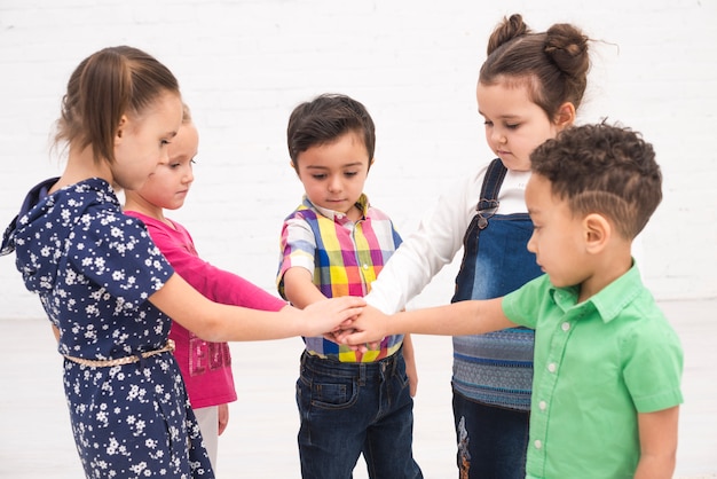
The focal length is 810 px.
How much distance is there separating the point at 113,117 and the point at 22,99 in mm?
3368

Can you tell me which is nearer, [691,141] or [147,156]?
[147,156]

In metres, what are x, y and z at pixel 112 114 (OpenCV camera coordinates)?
(-0.38, -0.19, 1.26)

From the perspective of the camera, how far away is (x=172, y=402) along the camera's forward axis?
4.47 feet

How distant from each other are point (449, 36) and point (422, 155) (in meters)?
0.63

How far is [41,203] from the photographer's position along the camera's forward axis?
1246 mm

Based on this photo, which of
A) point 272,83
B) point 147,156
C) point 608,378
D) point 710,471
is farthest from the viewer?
point 272,83

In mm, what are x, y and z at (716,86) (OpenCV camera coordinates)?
(1906, -814, 4336)

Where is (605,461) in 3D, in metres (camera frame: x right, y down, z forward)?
(0.34, 0.30, 1.12)

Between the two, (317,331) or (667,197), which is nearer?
(317,331)

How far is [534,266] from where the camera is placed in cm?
149

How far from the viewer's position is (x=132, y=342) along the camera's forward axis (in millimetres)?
1317

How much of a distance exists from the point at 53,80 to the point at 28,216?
330 centimetres

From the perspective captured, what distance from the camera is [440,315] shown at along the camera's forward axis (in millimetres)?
1423

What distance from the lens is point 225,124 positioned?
167 inches

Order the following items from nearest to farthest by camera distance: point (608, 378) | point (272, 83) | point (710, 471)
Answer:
point (608, 378) → point (710, 471) → point (272, 83)

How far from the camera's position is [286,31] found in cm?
420

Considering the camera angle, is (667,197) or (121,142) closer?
(121,142)

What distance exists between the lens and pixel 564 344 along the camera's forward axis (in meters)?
1.16

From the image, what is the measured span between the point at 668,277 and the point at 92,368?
3.82 meters

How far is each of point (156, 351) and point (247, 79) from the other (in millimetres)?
3038

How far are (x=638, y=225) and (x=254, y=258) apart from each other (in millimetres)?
3331

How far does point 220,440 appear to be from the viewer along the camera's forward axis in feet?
8.98
